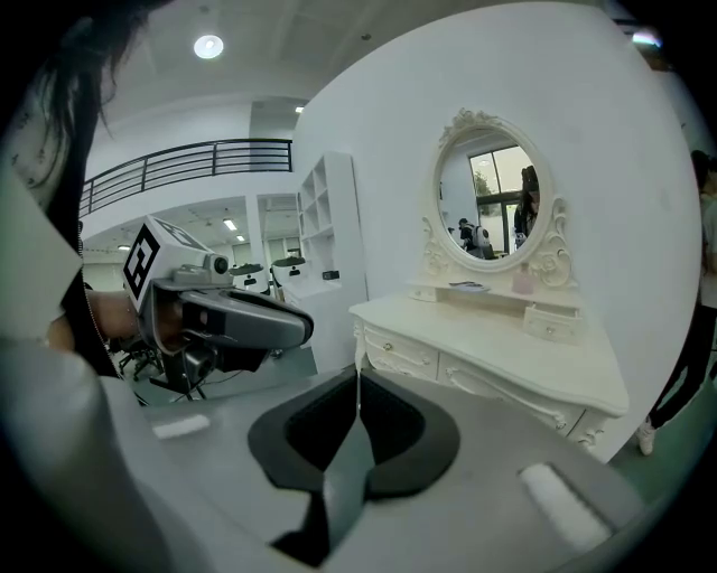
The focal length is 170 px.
> Which of the surface at x=429, y=247 and the surface at x=294, y=367 is at the greater distance from the camera?
a: the surface at x=429, y=247 b: the surface at x=294, y=367
b: the surface at x=294, y=367
> What's nearer the camera in this picture, the surface at x=363, y=329 or the surface at x=244, y=236?
a: the surface at x=244, y=236 b: the surface at x=363, y=329
b: the surface at x=363, y=329
> What is the distance between the camera and the surface at x=233, y=338?
a: 1 centimetre b: 3 centimetres c: 5 centimetres d: 10 centimetres
d: 10 centimetres
> camera to the surface at x=363, y=282 distance pls
a: 148 centimetres b: 81 centimetres
a: 148 centimetres
> Not the pixel distance, the real one: how far is the surface at x=233, y=338 from the surface at x=429, y=247?
a: 88 centimetres b: 124 centimetres
a: 88 centimetres
> Let me know the depth of the surface at x=292, y=146.
a: 283 centimetres b: 518 centimetres
a: 283 centimetres
> what's the real distance the surface at x=363, y=282 to the surface at x=294, y=367
a: 63 centimetres b: 368 centimetres c: 113 centimetres d: 204 centimetres
c: 113 centimetres
